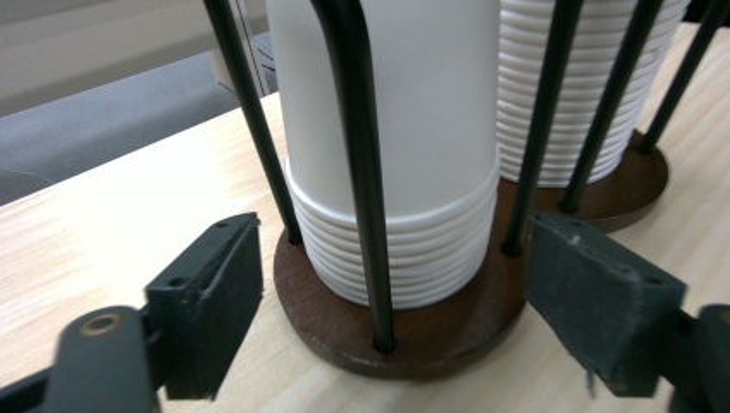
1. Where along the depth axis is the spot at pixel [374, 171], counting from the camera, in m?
Around 0.072 m.
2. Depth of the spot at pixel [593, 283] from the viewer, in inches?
Around 2.8 in.
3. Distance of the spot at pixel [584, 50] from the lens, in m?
Around 0.133 m.
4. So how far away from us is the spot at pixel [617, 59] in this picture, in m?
Around 0.118 m.
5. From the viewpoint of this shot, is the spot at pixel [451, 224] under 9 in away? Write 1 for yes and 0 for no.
1
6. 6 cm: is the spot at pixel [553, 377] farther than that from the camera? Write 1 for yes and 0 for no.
1
